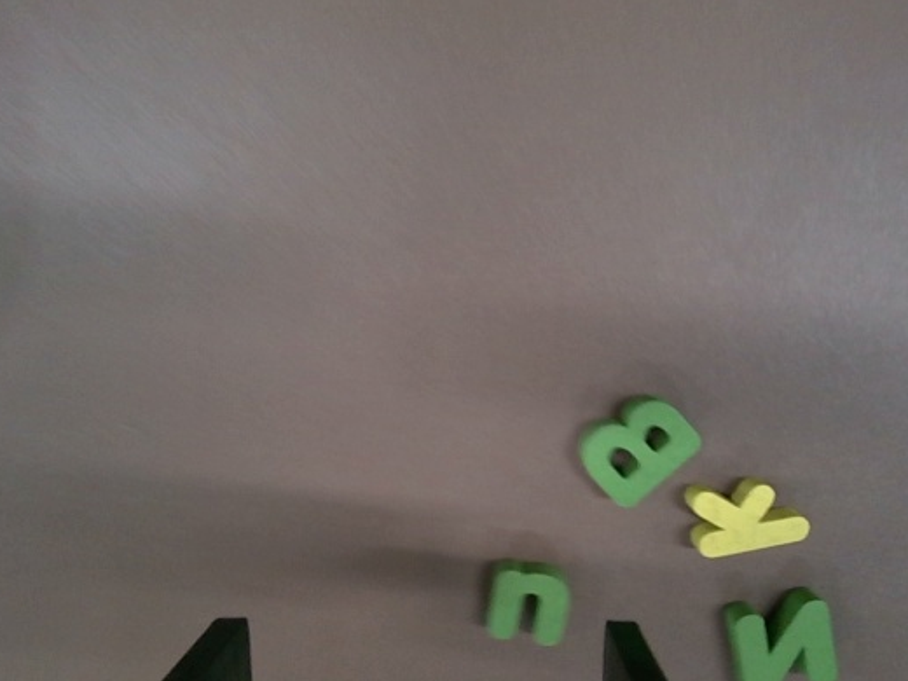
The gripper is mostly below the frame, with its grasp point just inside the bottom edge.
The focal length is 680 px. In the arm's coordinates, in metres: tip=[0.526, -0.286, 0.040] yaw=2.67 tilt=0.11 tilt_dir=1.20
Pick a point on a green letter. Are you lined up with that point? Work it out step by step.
Green letter: pixel (519, 580)
Where the gripper would land: (433, 575)
Offset right in the image ≈ 0.026 m
Offset up in the image ≈ 0.001 m
Image right, in the arm's axes = (cos(yaw), sin(yaw)) = (cos(2.67), sin(2.67)) = (-0.891, 0.454)
Image up, in the arm's axes = (-sin(yaw), cos(yaw)) = (-0.454, -0.891)
Move = offset right × image right + offset up × image up = 0.026 × (-0.891, 0.454) + 0.001 × (-0.454, -0.891) = (-0.024, 0.011) m
Goal = tip + move = (0.526, -0.286) + (-0.024, 0.011) = (0.502, -0.275) m
Length of the move = √((-0.024)² + 0.011²) = 0.026 m
Lined up (within 0.02 m)? 0.026 ≥ 0.02, so no
